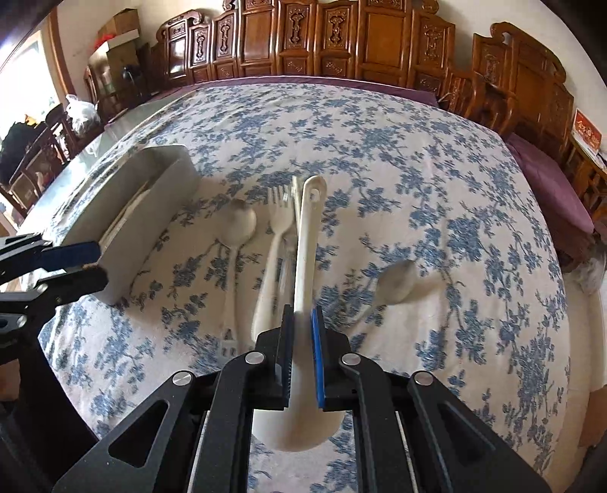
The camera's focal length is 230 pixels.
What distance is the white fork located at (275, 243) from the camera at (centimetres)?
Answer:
21.3
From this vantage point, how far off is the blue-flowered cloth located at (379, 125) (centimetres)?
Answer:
35.4
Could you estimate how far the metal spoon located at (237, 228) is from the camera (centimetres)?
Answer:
23.2
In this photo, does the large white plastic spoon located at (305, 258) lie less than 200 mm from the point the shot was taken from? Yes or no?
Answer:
Yes
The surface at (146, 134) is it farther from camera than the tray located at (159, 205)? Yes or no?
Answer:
Yes
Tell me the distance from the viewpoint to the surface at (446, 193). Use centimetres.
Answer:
25.1
